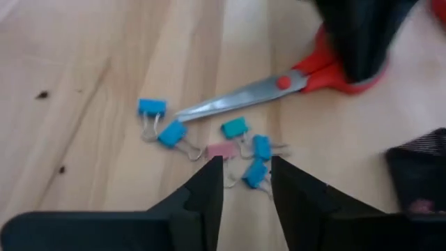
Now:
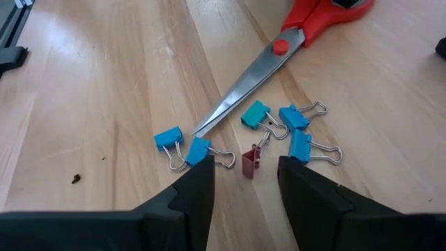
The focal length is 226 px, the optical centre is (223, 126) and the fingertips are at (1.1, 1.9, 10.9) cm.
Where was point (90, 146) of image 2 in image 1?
[72, 69]
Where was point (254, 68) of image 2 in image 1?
[253, 88]
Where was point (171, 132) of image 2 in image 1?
[157, 104]
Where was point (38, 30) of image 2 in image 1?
out of view
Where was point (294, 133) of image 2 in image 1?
[256, 161]
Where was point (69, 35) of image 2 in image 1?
out of view
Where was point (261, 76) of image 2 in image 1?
[256, 97]
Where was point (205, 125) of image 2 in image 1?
[190, 113]
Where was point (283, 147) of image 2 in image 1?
[242, 165]
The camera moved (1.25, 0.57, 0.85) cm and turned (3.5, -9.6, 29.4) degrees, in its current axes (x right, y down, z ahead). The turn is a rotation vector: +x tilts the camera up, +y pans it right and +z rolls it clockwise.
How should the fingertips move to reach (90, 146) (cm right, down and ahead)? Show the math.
Match in image 1: (72, 69)
Lens distortion: small
Without the rotation = (72, 69) rotated by (-3.5, 9.6, -29.4) degrees = (117, 152)
Parallax in x = 117 − 90 = 27 px
Pixels from centre = 117 − 223 = -106 px
Depth = (focal length × move right − pixels from centre × move ahead) ÷ parallax = (226 × 1.25 − (-106) × 0.85) ÷ 27 = (282.5 − (-90.1)) ÷ 27 = 372.6 ÷ 27 = 13.8 cm
Right of the camera = (x − centre x) × depth ÷ focal length = (90 − 223) × 13.8 ÷ 226 = -8.1 cm
Down from the camera = (y − centre y) × depth ÷ focal length = (146 − 126) × 13.8 ÷ 226 = 1.2 cm
Offset = (right, down, depth) − fingertips = (-8.1, 1.2, 13.8) − (1.1, 1.9, 10.9) = (-9.2, -0.7, 2.9) cm
If I closed now, would that point be between the fingertips? no
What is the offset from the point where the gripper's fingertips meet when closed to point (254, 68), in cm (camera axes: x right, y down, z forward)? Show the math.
Match in image 1: (253, 88)
Lens distortion: small
Without the rotation = (253, 88) rotated by (-3.5, 9.6, -29.4) degrees = (271, 81)
Parallax in x = 271 − 254 = 17 px
Pixels from centre = 271 − 223 = 48 px
Depth = (focal length × move right − pixels from centre × move ahead) ÷ parallax = (226 × 1.25 − 48 × 0.85) ÷ 17 = (282.5 − 40.8) ÷ 17 = 241.7 ÷ 17 = 14.2 cm
Right of the camera = (x − centre x) × depth ÷ focal length = (254 − 223) × 14.2 ÷ 226 = 1.9 cm
Down from the camera = (y − centre y) × depth ÷ focal length = (68 − 126) × 14.2 ÷ 226 = -3.6 cm
Offset = (right, down, depth) − fingertips = (1.9, -3.6, 14.2) − (1.1, 1.9, 10.9) = (0.8, -5.5, 3.3) cm
If I closed now, would that point be between the fingertips? no
